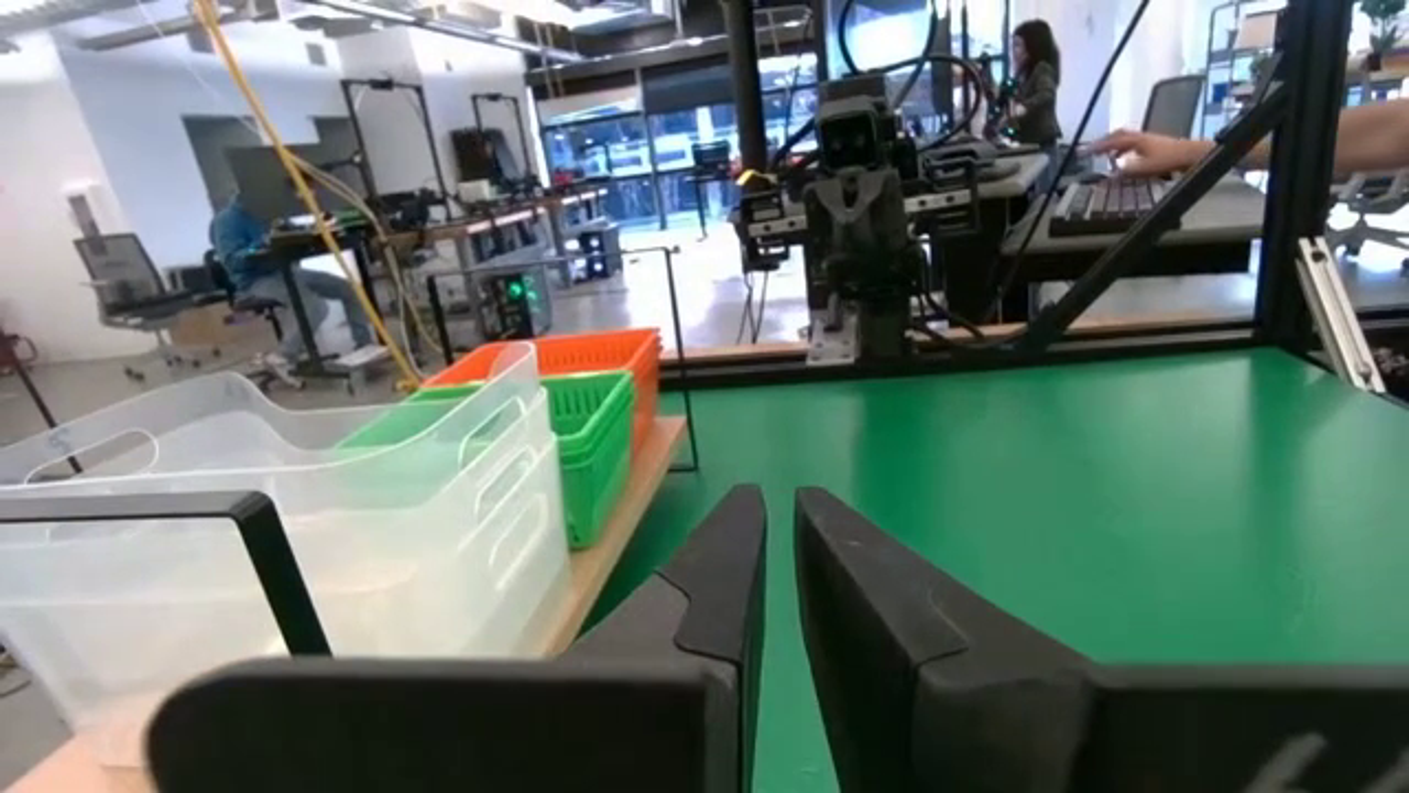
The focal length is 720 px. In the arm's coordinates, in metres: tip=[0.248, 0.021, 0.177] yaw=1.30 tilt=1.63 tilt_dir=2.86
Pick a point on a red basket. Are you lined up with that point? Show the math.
Red basket: at (584, 353)
Where the gripper would land if lowered vertically: below the picture
Error right in the picture ≈ -0.113 m
Error up in the picture ≈ 0.416 m
Picture right, in the arm's axes = (cos(yaw), sin(yaw)) = (cos(1.30), sin(1.30)) = (0.267, 0.964)
Picture up, in the arm's axes = (-sin(yaw), cos(yaw)) = (-0.964, 0.267)
Move = error right * picture right + error up * picture up = -0.113 * (0.267, 0.964) + 0.416 * (-0.964, 0.267) = (-0.431, 0.002) m
Goal = tip + move = (0.248, 0.021) + (-0.431, 0.002) = (-0.183, 0.023) m
Distance to move = sqrt((-0.431)^2 + 0.002^2) = 0.431 m
Lined up (within 0.02 m)? 0.431 >= 0.02, so no
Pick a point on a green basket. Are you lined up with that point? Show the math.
Green basket: at (599, 481)
Where the gripper would land if lowered vertically: below the picture
Error right in the picture ≈ -0.088 m
Error up in the picture ≈ 0.277 m
Picture right, in the arm's axes = (cos(yaw), sin(yaw)) = (cos(1.30), sin(1.30)) = (0.267, 0.964)
Picture up, in the arm's axes = (-sin(yaw), cos(yaw)) = (-0.964, 0.267)
Move = error right * picture right + error up * picture up = -0.088 * (0.267, 0.964) + 0.277 * (-0.964, 0.267) = (-0.291, -0.011) m
Goal = tip + move = (0.248, 0.021) + (-0.291, -0.011) = (-0.043, 0.010) m
Distance to move = sqrt((-0.291)^2 + (-0.011)^2) = 0.291 m
Lined up (within 0.02 m)? 0.291 >= 0.02, so no
